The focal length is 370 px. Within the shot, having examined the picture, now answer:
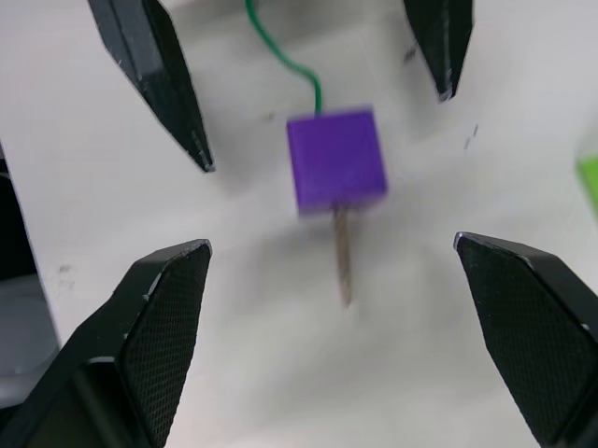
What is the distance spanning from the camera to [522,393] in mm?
75

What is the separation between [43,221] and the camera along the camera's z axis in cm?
13.8

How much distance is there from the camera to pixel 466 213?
13.3 centimetres

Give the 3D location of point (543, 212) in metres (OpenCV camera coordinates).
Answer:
(0.091, -0.003, 0.135)

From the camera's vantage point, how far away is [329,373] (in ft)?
0.412

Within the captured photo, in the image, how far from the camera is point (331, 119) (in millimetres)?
113

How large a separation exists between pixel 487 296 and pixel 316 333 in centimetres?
6.1

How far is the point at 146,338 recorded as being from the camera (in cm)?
6.2

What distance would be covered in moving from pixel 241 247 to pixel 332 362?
5.1 centimetres

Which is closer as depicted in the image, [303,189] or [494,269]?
[494,269]

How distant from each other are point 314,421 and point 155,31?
4.97 inches

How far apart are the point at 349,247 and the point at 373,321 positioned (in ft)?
0.089

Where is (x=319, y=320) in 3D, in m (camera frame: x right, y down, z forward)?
(0.007, 0.035, 0.129)

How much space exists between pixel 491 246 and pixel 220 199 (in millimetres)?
90

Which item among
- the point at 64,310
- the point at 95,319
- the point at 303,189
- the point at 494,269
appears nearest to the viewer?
the point at 95,319

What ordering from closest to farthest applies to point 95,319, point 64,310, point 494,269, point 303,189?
point 95,319 < point 494,269 < point 303,189 < point 64,310

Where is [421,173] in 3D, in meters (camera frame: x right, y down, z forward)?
(0.046, -0.018, 0.136)

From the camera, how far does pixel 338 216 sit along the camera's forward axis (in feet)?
0.437

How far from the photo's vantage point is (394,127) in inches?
5.45

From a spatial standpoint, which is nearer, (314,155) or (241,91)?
(314,155)

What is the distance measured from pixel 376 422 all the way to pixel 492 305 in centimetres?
6.2

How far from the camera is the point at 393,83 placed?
141 mm

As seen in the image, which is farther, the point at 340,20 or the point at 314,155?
the point at 340,20
